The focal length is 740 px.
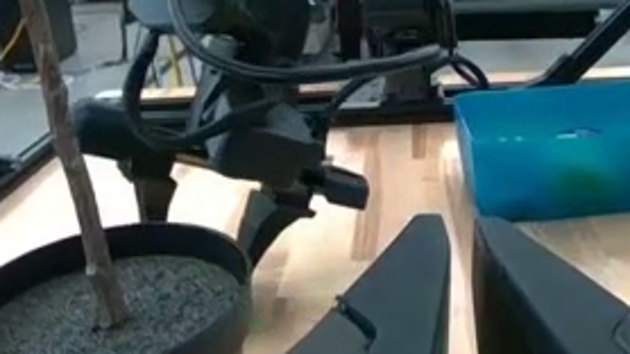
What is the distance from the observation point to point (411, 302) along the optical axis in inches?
2.99

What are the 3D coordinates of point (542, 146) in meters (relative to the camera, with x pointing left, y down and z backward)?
(-0.201, -0.027, -0.629)

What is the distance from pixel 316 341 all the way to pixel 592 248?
0.58 metres

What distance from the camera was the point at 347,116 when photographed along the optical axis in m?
0.95

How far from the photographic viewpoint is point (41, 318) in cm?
39.2

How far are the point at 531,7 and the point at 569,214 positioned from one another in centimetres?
96.2

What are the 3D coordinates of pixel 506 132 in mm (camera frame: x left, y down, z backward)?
(-209, -48, -780)

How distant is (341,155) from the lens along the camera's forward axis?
2.782ft

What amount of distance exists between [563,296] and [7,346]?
34.9 centimetres

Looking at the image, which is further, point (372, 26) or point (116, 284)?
point (372, 26)

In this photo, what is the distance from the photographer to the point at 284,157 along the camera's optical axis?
0.47 meters

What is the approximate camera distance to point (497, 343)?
0.281 feet

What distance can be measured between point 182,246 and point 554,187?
14.04 inches

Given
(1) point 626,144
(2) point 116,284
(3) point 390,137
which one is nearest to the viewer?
(2) point 116,284

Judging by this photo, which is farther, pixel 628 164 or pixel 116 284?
pixel 628 164

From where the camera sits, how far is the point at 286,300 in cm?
57.0

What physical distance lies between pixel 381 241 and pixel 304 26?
0.26 meters

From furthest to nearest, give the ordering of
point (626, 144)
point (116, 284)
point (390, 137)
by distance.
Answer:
point (390, 137), point (626, 144), point (116, 284)

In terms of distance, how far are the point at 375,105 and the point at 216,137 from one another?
51.9 cm

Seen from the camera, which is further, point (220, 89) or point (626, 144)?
point (626, 144)

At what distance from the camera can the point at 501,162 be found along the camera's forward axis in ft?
2.10

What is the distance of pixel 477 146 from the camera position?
63.5cm

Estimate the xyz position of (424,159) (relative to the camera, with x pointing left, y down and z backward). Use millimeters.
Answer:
(-125, -20, -817)
